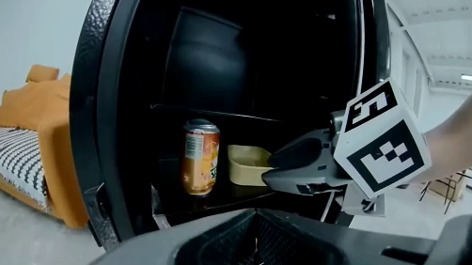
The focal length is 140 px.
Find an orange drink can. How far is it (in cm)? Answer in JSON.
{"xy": [200, 158], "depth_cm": 20.5}
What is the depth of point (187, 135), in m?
0.196
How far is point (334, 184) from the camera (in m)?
0.128
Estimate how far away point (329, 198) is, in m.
0.260
